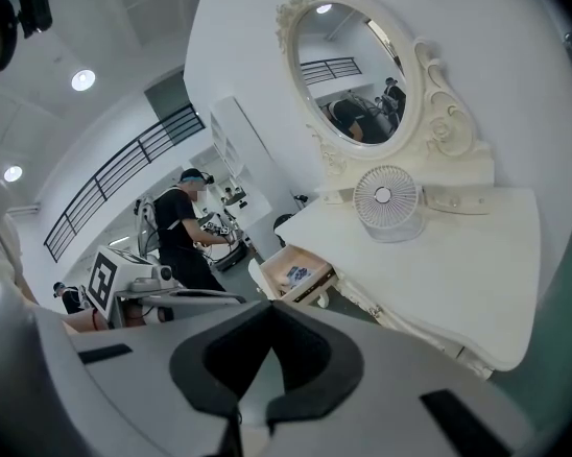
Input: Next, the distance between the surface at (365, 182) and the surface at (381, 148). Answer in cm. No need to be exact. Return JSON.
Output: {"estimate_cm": 27}
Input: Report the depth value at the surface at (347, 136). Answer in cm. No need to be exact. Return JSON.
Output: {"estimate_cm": 64}
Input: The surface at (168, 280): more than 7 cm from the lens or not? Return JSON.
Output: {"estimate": true}
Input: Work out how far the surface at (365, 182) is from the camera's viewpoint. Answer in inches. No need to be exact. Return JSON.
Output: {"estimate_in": 14}
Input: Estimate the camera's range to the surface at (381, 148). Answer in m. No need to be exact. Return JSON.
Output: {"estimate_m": 0.49}
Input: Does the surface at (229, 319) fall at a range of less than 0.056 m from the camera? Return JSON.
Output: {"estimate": false}
